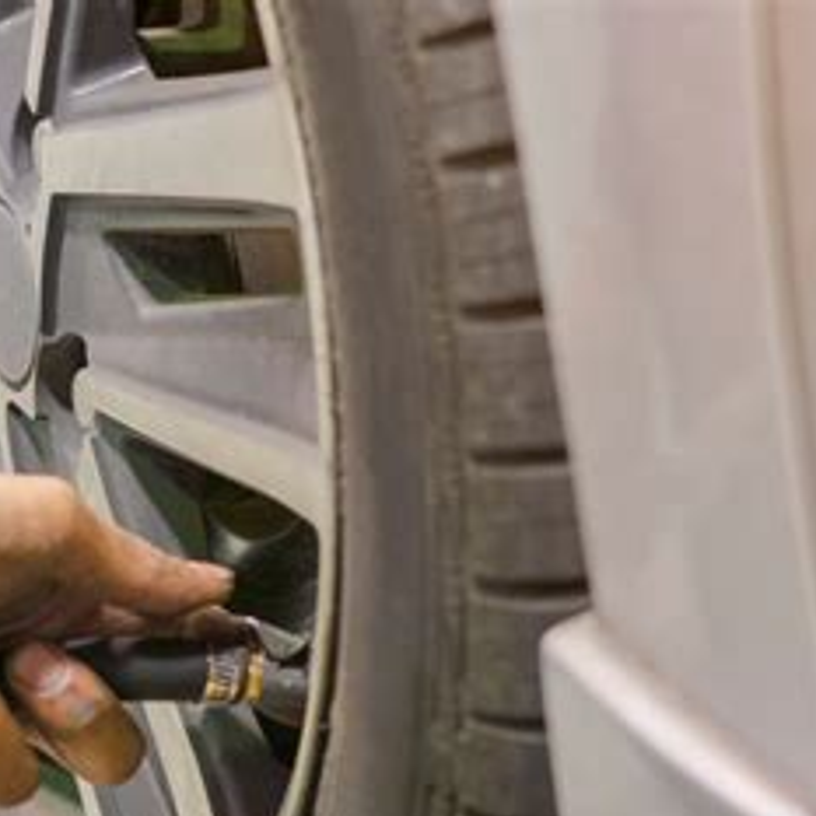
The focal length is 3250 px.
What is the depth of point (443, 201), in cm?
91.5
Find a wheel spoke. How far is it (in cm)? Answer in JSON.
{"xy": [180, 145], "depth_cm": 108.8}
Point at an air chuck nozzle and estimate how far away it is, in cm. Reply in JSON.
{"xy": [201, 674], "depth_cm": 108.0}
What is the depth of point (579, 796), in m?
0.92
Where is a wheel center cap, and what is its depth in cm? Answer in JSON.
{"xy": [5, 288], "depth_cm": 125.5}
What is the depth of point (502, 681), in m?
0.94
